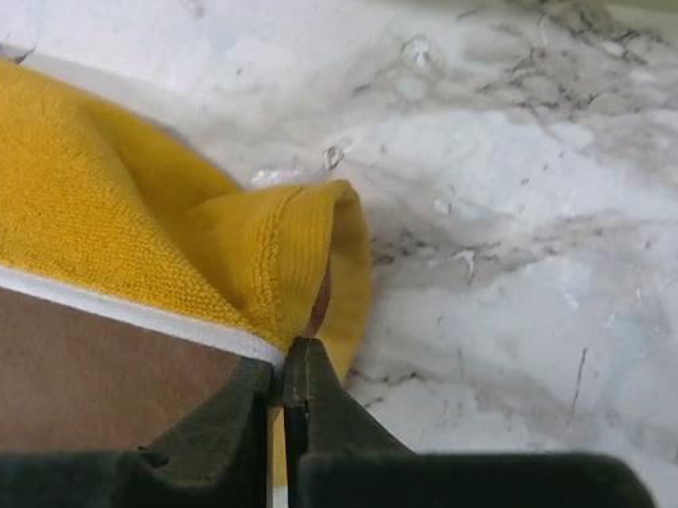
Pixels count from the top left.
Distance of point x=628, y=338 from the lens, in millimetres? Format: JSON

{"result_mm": 187}

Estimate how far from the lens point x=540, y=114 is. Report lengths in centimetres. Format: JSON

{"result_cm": 19.1}

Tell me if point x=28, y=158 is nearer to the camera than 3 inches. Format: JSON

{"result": false}

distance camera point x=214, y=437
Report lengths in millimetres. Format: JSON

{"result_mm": 81}

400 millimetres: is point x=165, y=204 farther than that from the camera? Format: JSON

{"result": false}

